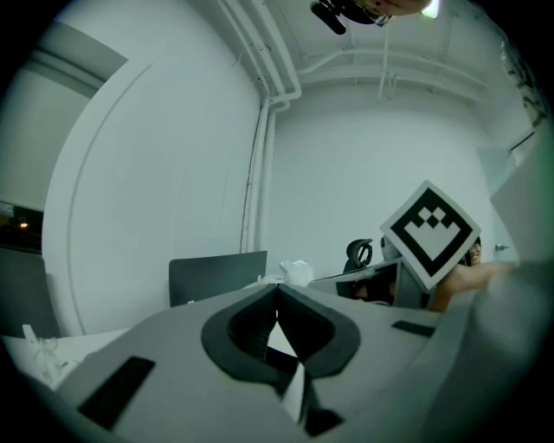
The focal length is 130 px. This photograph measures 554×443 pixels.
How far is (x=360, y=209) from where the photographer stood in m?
1.090

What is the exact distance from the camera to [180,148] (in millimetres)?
524

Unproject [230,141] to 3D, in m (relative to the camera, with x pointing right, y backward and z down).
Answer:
(-0.351, -0.864, -0.595)

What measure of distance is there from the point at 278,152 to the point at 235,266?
130.2 cm

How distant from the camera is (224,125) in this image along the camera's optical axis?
78.6cm

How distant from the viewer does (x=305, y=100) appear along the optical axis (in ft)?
4.879

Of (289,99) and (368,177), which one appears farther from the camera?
(289,99)

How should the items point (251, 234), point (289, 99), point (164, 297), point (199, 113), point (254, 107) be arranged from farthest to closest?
point (289, 99) → point (254, 107) → point (251, 234) → point (199, 113) → point (164, 297)

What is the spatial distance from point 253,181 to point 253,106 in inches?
33.64

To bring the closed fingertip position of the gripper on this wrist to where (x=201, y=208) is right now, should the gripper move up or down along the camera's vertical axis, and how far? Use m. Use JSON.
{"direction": "up", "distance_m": 0.119}

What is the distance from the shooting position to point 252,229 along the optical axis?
101.7 cm

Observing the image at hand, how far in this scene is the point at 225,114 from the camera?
2.555 feet

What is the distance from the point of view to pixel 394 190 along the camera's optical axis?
1.003m

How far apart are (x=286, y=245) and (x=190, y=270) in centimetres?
89.3

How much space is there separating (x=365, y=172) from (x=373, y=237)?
63.7 centimetres

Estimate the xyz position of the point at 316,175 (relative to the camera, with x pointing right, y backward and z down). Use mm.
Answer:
(394, -1260, -461)

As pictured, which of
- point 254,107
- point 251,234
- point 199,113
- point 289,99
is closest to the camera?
point 199,113

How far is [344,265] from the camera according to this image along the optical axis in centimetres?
106.7

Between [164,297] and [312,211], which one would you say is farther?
[312,211]

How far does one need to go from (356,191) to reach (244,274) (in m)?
1.203

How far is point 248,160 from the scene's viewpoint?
1097 mm

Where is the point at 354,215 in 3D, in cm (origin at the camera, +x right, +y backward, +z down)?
(70.7, -110.2, -5.1)

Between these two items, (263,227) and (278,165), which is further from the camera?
(278,165)

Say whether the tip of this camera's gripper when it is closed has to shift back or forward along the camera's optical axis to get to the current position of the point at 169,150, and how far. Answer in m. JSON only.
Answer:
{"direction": "forward", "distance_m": 0.361}

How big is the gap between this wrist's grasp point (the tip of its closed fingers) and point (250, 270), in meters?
0.888

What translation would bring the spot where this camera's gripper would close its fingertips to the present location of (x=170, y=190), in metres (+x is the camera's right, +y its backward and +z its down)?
(-0.510, -0.394, -0.193)

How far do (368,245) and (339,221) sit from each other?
17.82 inches
